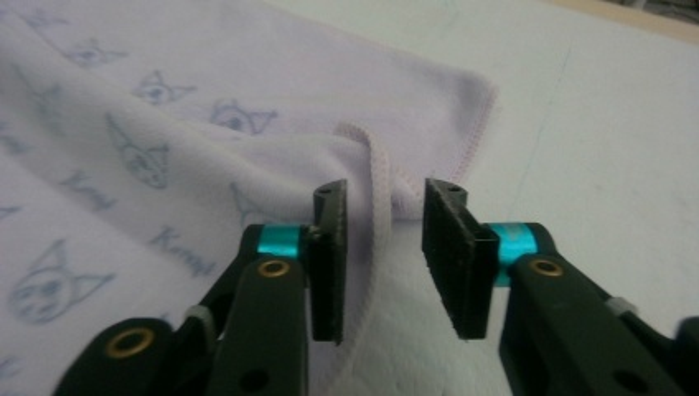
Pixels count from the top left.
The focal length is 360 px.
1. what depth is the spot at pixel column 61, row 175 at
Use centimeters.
14.1
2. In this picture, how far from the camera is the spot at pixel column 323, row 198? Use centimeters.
8.9
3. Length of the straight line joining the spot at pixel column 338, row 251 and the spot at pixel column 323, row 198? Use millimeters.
18
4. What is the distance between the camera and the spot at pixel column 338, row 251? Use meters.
0.077
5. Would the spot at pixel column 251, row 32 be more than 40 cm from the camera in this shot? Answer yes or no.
no
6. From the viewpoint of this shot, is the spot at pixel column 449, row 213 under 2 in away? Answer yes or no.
no
